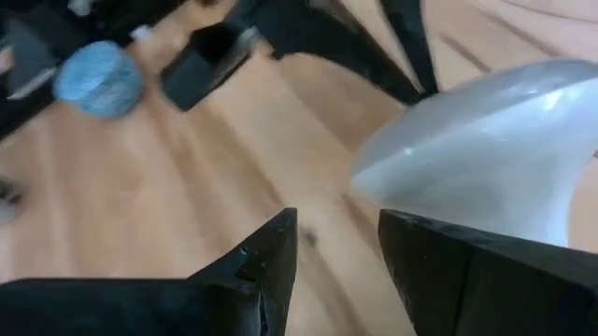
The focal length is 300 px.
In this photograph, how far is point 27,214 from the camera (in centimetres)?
29.0

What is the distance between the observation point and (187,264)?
21.3cm

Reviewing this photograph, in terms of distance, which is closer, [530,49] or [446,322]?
[446,322]

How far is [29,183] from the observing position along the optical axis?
306 millimetres

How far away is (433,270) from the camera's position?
7.6 cm

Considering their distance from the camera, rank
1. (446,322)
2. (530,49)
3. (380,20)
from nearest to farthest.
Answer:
1. (446,322)
2. (530,49)
3. (380,20)

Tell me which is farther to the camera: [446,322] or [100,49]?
[100,49]

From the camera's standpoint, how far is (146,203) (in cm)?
24.7

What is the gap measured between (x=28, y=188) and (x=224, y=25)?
29.8 cm

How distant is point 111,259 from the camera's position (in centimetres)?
23.8

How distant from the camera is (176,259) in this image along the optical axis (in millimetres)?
218

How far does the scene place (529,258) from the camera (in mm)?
52

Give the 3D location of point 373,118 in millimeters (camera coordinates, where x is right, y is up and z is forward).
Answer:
(49, 36, 207)

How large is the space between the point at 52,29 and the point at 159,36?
3.71 inches

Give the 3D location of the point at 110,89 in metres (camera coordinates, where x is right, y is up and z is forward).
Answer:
(-0.173, 0.073, 0.272)

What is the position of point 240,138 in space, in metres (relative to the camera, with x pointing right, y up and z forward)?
(-0.048, 0.025, 0.241)

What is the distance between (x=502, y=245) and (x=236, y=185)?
18.7 cm

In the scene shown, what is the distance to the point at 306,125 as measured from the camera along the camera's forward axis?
0.223 metres

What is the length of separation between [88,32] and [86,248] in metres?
0.217

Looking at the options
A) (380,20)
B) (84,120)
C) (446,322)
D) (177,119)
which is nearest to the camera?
(446,322)

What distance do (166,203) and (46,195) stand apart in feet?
0.491

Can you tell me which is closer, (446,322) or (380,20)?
(446,322)

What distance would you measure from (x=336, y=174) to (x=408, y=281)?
0.117 meters
